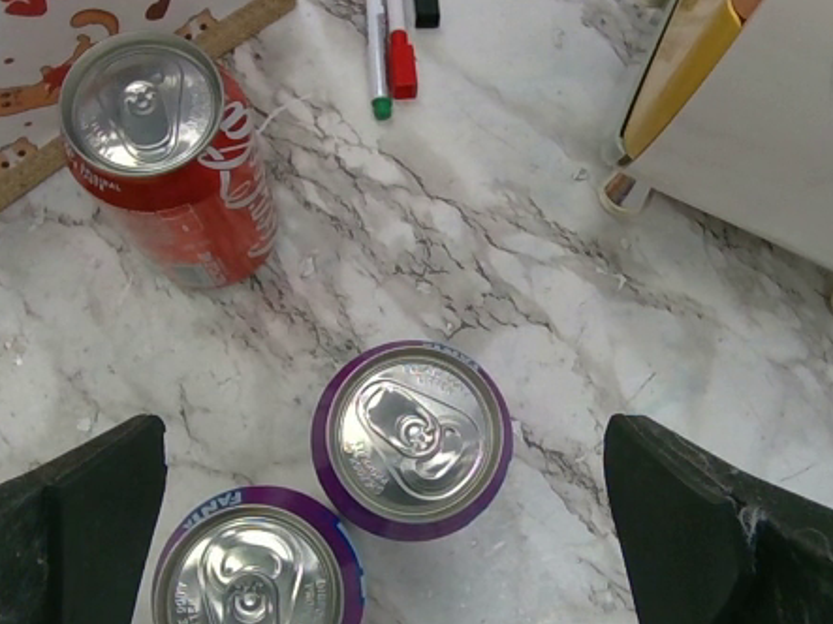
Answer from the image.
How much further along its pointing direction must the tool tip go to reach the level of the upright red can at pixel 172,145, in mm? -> 123 mm
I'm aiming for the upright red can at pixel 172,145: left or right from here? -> left
